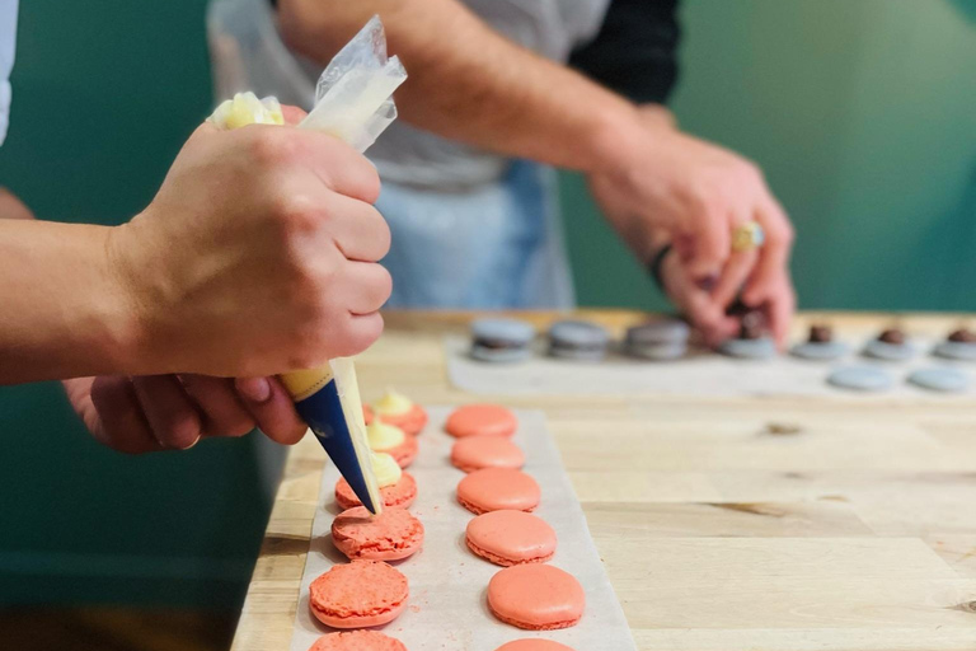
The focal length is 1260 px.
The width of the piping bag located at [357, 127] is 7.3 cm.
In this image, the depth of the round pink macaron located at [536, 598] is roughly 56.4 cm.
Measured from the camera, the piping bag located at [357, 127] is 55.5 cm away.
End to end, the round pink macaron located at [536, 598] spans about 4.4 cm.
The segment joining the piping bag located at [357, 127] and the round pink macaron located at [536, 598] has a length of 22.3 cm.
